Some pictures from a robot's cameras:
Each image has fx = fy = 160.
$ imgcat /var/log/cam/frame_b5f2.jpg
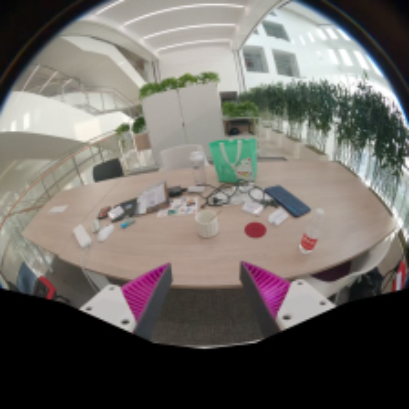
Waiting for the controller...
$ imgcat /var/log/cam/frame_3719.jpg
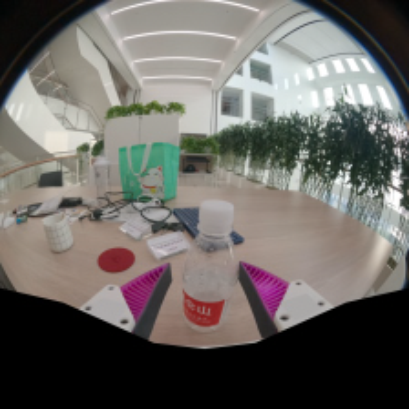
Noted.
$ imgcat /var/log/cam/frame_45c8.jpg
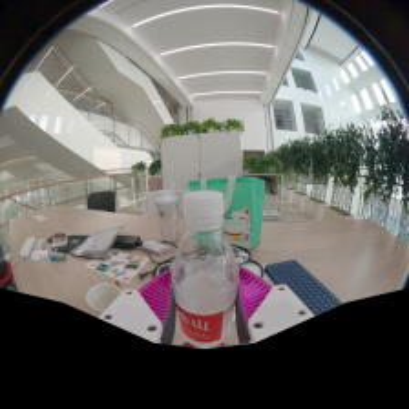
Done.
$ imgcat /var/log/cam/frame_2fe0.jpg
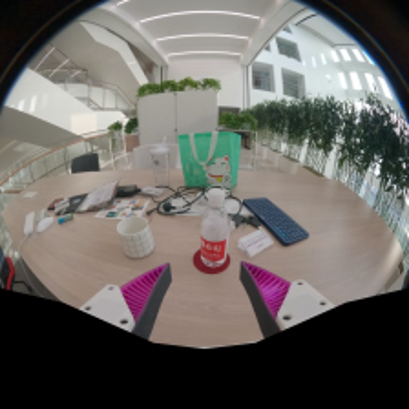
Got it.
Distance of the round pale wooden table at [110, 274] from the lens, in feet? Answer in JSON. {"estimate_ft": 1.0}
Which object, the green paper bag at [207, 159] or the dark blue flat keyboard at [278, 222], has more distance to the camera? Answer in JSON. {"estimate": "green paper bag"}
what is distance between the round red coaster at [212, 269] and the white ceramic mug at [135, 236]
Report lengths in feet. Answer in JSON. {"estimate_ft": 0.6}
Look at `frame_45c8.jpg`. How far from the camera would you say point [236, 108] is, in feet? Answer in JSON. {"estimate_ft": 21.6}
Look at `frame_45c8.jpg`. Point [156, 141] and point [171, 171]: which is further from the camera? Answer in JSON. {"estimate": "point [156, 141]"}
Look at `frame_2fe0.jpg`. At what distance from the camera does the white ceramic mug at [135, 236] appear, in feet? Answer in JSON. {"estimate_ft": 1.1}
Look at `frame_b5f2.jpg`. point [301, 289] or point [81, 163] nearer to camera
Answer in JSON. {"estimate": "point [301, 289]"}
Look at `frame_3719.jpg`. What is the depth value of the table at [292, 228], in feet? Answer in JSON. {"estimate_ft": 1.6}
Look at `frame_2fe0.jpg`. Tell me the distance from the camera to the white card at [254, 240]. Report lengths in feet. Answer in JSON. {"estimate_ft": 1.3}
